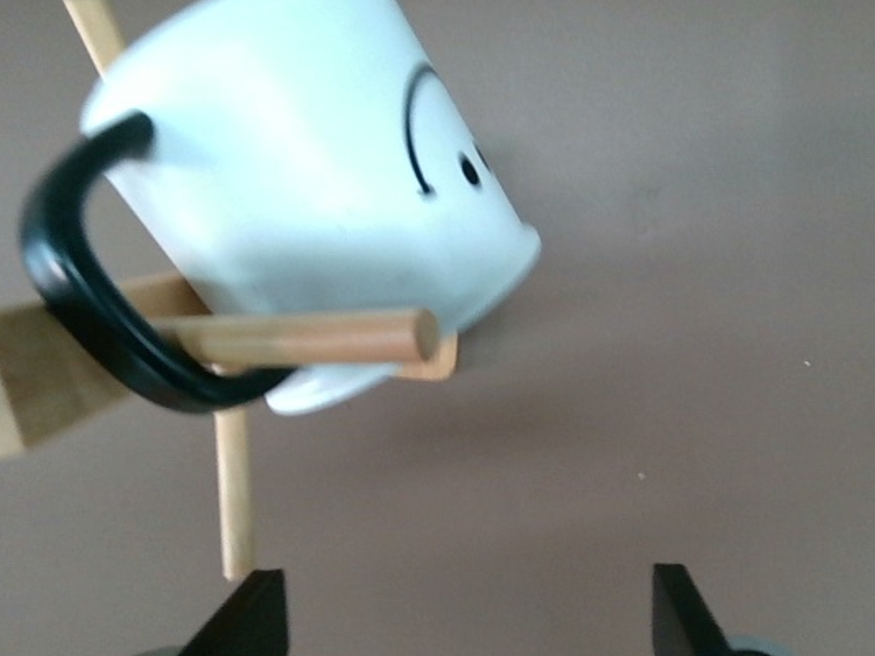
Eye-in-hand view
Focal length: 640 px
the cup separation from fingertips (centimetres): 11
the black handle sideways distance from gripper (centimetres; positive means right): -7
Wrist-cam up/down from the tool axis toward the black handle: up
